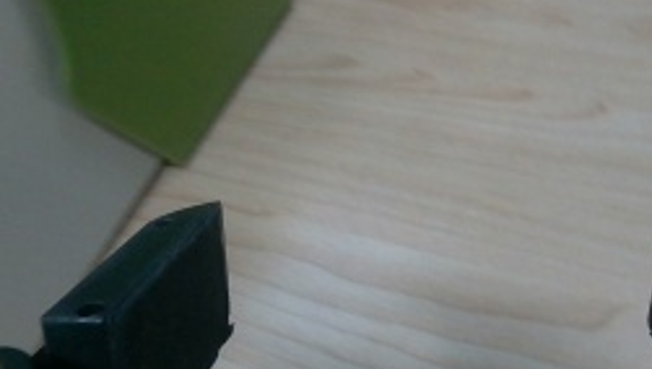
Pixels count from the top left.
> What is the distance between the camera and the surface at <383, 235>? Reply in plain English.
The surface at <383, 235> sits 21.2 cm from the camera.
> So how far away from us is the surface at <146, 123> in this picture? Reply in plain English.
From where the picture was taken, the surface at <146, 123> is about 21.4 cm away.
> For the log: distance between the surface at <333, 19> and the surface at <520, 50>? Reply in plain English.
The distance from the surface at <333, 19> to the surface at <520, 50> is 9.8 cm.
